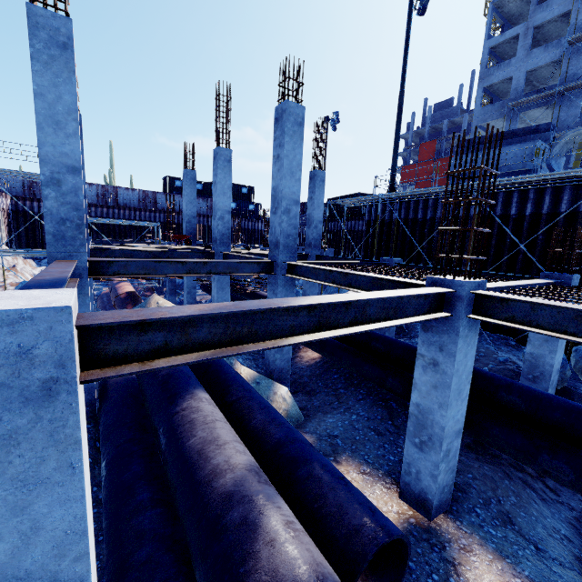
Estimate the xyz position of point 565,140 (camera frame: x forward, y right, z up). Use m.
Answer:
(10.68, 10.06, 5.52)

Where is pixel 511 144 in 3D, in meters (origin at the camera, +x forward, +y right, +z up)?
(14.65, 11.10, 7.39)

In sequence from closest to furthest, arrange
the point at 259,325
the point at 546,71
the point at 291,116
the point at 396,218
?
the point at 259,325 < the point at 291,116 < the point at 396,218 < the point at 546,71

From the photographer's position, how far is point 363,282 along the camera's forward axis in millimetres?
5973

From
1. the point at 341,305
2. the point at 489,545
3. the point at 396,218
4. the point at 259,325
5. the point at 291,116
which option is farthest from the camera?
the point at 396,218

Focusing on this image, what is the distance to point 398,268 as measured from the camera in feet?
32.0

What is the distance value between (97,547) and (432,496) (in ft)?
16.7

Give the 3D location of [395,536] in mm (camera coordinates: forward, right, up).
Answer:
(2838, 1015, -2399)

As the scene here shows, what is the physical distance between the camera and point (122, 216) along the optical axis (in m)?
31.1

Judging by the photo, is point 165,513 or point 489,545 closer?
point 165,513

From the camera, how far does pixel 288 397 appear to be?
8312mm

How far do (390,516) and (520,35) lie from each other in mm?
44960

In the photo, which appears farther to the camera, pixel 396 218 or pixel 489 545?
pixel 396 218

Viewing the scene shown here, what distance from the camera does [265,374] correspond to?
916cm

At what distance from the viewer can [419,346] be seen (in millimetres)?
4691

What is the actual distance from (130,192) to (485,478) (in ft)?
126

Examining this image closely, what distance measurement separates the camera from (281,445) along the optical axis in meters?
4.00

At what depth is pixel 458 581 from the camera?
3.77m

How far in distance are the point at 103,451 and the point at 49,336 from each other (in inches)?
166

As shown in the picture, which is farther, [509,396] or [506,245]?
[506,245]

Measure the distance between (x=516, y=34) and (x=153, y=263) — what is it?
44.2 m

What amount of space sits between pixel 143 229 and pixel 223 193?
974 inches

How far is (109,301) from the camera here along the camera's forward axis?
55.9 ft
